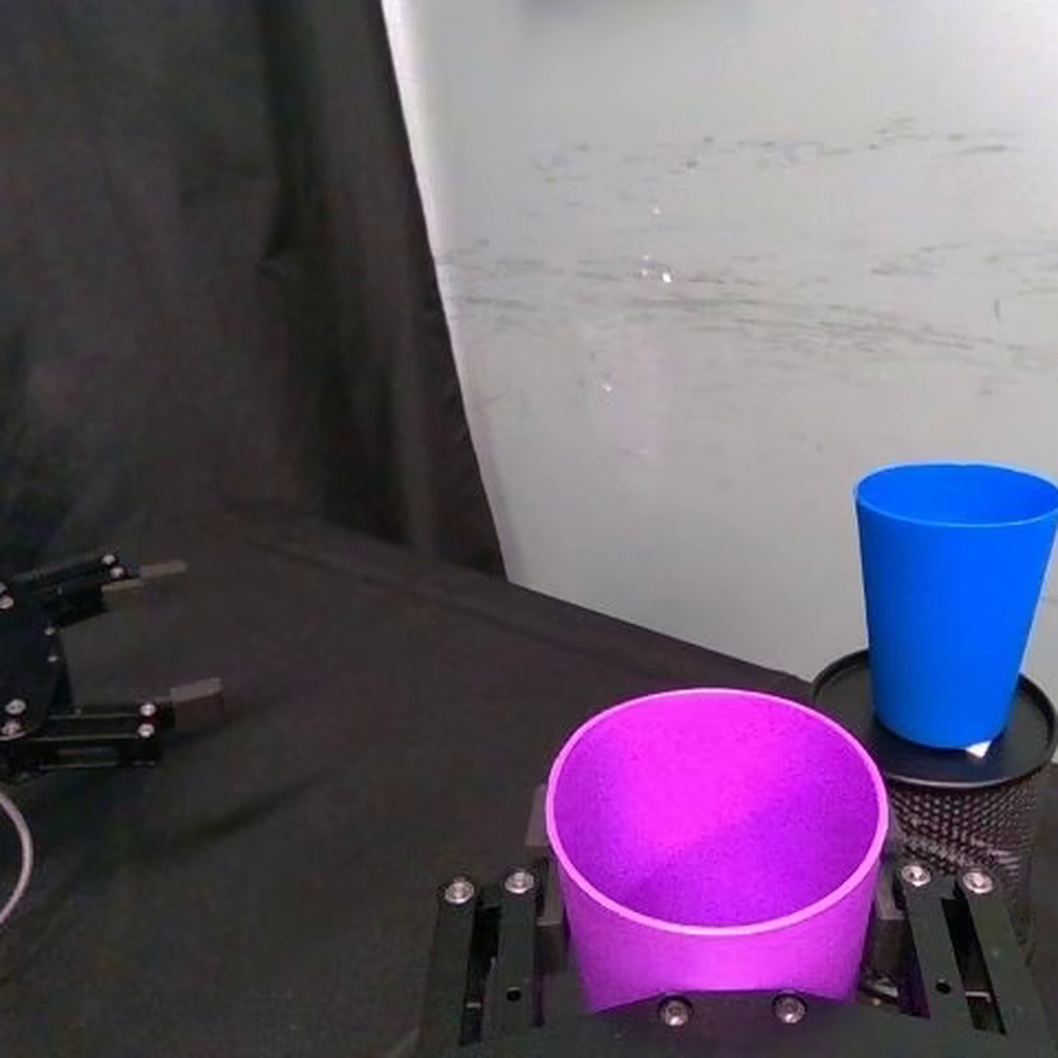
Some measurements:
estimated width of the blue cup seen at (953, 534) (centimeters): 5.0
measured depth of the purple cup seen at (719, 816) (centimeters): 16.2
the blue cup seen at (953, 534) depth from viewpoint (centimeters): 24.6
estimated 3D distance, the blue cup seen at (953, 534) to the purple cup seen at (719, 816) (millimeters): 123
